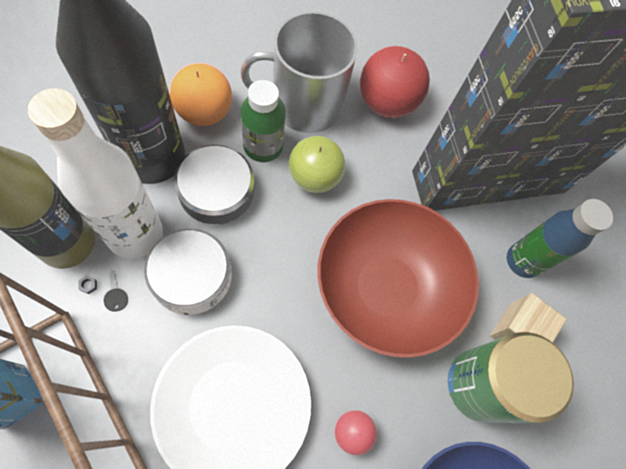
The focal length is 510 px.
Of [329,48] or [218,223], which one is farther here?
[329,48]

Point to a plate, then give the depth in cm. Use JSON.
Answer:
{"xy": [231, 402], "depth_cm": 49.3}

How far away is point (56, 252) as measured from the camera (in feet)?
1.593

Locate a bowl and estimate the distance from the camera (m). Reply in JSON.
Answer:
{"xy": [397, 277], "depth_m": 0.554}

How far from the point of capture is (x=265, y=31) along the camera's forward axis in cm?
66.3

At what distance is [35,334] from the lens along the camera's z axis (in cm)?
38.1

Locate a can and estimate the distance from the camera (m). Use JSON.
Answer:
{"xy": [188, 271], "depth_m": 0.503}

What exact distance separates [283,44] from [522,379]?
1.378 ft

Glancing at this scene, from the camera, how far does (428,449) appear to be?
0.498 metres

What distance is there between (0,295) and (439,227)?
40.4 centimetres

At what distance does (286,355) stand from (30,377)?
24.5cm

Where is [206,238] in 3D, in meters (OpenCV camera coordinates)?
(-0.109, 0.004, 0.517)

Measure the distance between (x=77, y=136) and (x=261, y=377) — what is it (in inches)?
11.15

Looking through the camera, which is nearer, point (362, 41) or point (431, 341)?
point (431, 341)

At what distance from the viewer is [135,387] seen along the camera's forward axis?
49.3 cm

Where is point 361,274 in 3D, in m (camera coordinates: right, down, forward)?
(0.053, 0.044, 0.552)

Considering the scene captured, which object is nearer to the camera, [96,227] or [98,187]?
[98,187]

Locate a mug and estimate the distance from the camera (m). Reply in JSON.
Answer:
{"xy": [311, 55], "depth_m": 0.611}

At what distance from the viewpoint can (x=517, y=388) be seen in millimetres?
417

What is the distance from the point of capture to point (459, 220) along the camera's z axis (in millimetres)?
591

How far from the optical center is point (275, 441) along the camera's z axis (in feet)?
1.570
